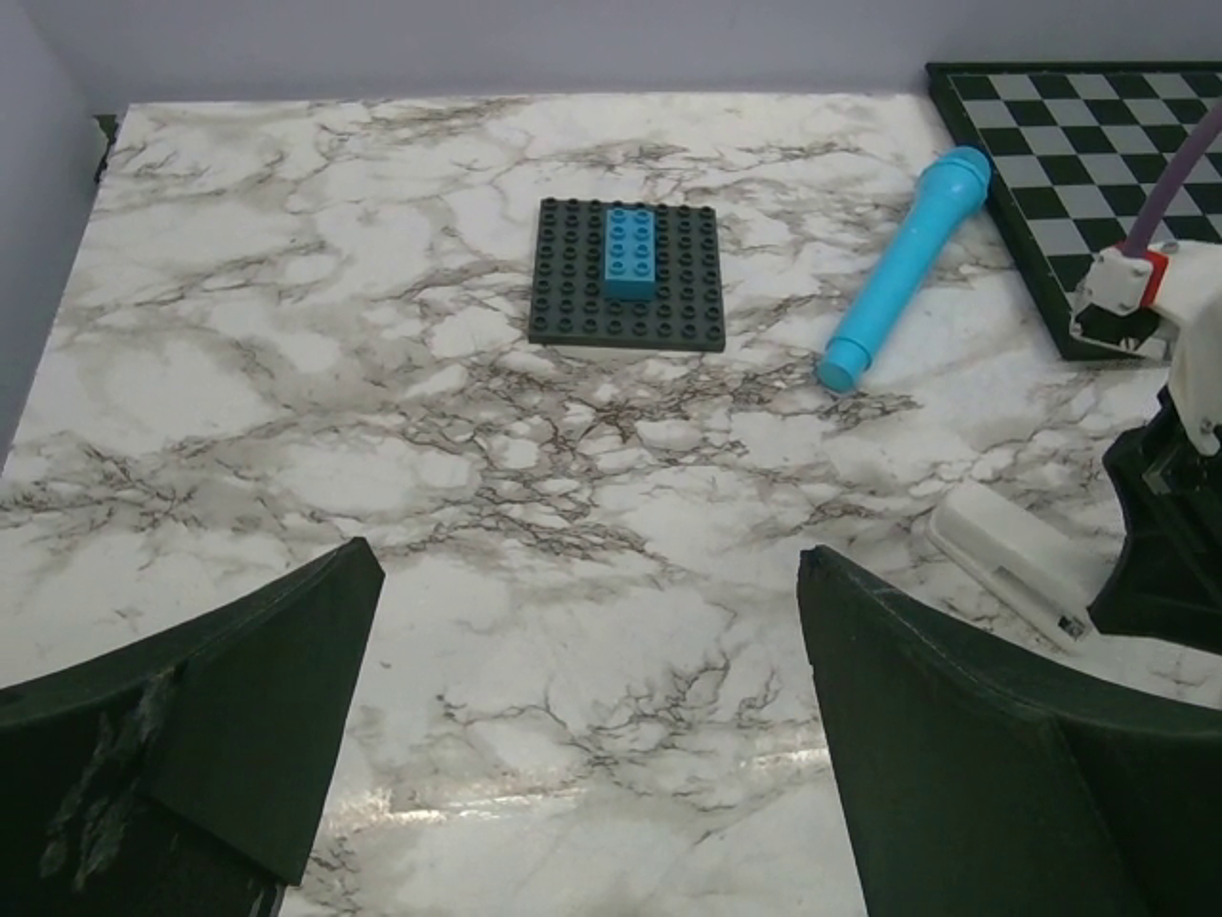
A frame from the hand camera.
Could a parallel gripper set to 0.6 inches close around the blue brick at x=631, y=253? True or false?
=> false
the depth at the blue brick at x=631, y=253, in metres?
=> Its depth is about 0.490 metres.
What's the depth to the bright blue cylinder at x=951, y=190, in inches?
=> 20.7 inches, roughly.
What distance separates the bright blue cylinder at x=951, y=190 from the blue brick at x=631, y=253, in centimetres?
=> Estimated: 23.7 centimetres.
